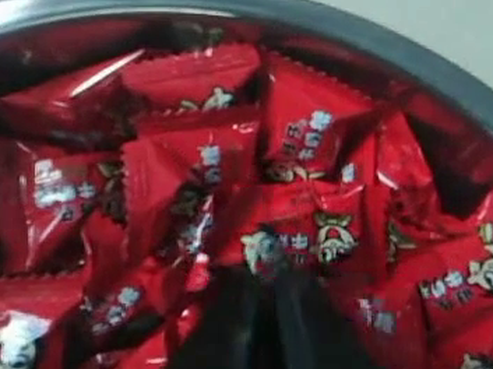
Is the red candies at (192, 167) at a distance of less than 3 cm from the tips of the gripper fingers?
No
